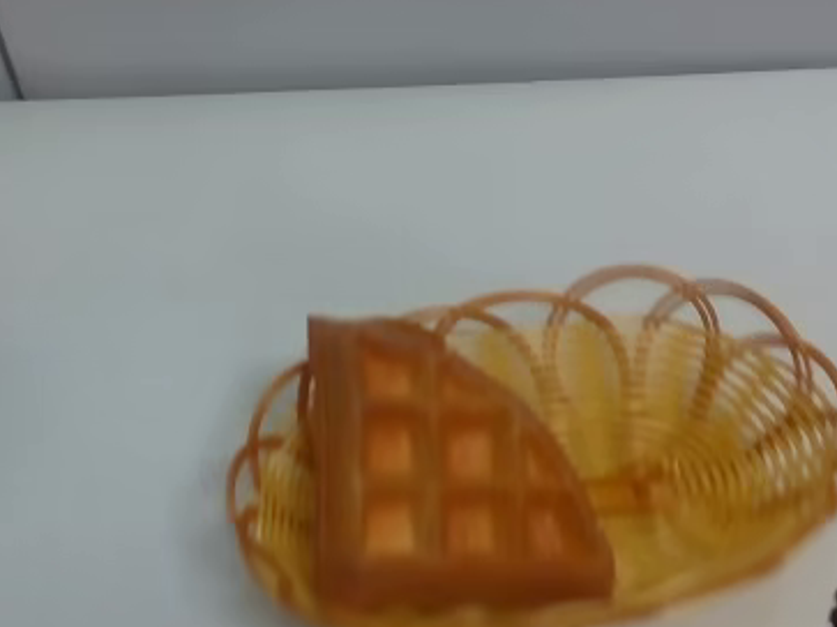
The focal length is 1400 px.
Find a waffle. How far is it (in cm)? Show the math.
Pixel: (439, 471)
Edges: (446, 342), (465, 604)
Size in pixels = √((465 - 446)² + (604 - 342)²) = 263 px
Real size ≈ 7.2 cm
Distance from the camera = focal length · real size / size in pixels = 1400 · 7.2 / 263 = 38.3 cm
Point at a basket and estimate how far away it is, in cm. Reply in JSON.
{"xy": [702, 411], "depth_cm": 43.6}
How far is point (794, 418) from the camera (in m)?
0.414
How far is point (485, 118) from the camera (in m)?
0.556
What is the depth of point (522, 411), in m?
0.387
